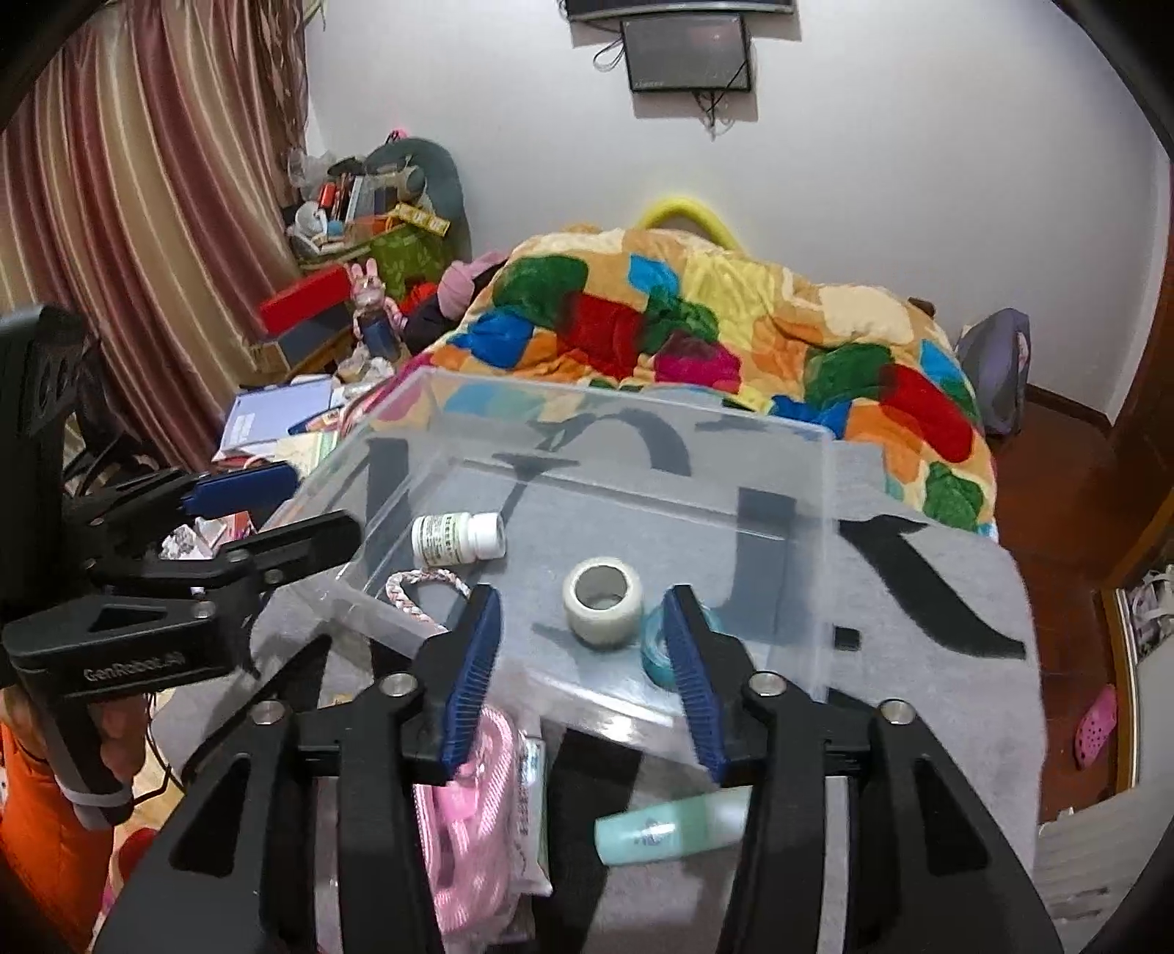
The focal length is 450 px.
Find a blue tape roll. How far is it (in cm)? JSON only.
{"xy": [650, 657], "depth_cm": 19.4}
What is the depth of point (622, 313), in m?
0.683
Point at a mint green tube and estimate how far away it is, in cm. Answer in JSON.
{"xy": [674, 829], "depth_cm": 13.7}
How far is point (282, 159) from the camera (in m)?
1.254
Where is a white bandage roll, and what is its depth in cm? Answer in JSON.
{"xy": [601, 591], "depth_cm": 22.0}
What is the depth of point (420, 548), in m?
0.238
